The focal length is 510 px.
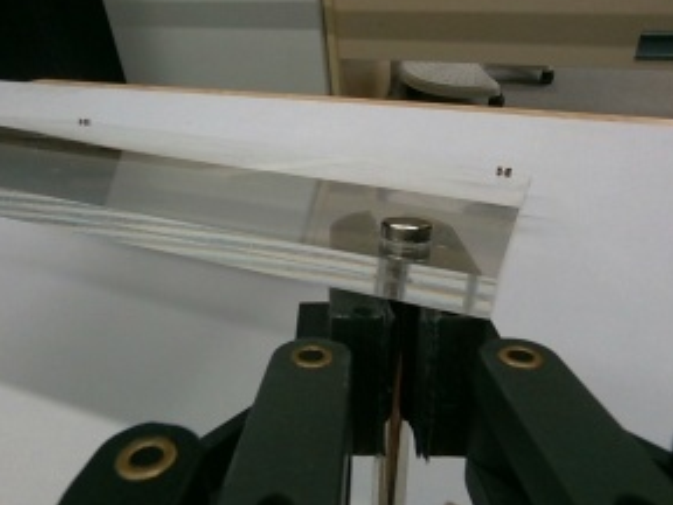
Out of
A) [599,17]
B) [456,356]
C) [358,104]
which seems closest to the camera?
[456,356]

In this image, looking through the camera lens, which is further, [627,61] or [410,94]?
[410,94]

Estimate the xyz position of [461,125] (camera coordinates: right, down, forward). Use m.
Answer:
(0.099, -0.100, 0.397)

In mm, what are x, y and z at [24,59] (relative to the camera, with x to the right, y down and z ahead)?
(-702, -434, 1132)

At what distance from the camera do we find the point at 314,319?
0.293 feet

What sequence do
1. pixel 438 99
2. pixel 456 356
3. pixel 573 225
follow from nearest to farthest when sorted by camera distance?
1. pixel 456 356
2. pixel 573 225
3. pixel 438 99

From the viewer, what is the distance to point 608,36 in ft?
3.907

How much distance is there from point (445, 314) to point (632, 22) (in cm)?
137.9

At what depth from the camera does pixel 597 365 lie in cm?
20.8

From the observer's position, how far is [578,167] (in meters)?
0.332

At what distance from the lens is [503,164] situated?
1.122 feet

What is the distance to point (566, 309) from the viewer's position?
23.4 centimetres

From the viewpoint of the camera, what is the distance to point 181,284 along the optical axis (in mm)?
271

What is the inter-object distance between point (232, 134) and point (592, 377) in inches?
12.62

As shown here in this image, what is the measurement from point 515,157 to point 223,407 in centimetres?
25.5

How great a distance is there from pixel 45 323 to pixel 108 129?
9.72 inches

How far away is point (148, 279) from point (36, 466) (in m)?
0.108

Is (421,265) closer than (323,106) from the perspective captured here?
Yes

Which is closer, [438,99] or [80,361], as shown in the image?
[80,361]

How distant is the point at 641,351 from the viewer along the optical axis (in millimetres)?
211

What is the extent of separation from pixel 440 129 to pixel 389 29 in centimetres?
110.1

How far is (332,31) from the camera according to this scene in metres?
1.406

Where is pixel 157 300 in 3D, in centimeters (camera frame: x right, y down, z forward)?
(-9.2, 2.5, 26.2)
